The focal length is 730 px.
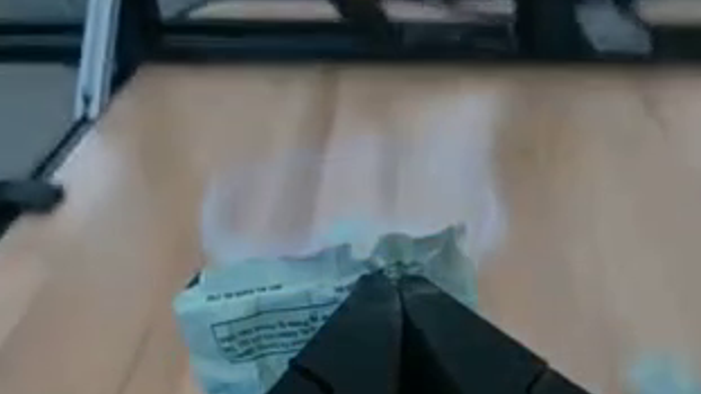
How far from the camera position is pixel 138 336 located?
34.8 centimetres

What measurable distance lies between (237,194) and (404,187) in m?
0.10

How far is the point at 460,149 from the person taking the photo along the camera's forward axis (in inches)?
19.83

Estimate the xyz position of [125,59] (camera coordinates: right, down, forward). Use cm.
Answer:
(-20.1, -12.2, 63.6)

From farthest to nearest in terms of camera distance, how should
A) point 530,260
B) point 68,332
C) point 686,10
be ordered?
point 686,10 > point 530,260 > point 68,332

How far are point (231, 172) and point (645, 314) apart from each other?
0.26 m

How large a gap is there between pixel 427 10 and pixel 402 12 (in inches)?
1.13

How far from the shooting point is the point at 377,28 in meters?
0.62

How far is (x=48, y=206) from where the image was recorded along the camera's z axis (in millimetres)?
444

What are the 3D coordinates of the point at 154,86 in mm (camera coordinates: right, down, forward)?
(-164, -92, 600)

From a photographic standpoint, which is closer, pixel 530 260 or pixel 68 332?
pixel 68 332

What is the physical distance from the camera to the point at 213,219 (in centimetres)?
43.2

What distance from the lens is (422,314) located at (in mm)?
91

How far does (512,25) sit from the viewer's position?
25.16 inches

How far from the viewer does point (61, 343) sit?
1.128ft

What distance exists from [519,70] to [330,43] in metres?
0.16

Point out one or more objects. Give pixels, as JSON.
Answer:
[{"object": "crumpled packet", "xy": [282, 323]}]

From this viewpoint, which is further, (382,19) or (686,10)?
(686,10)
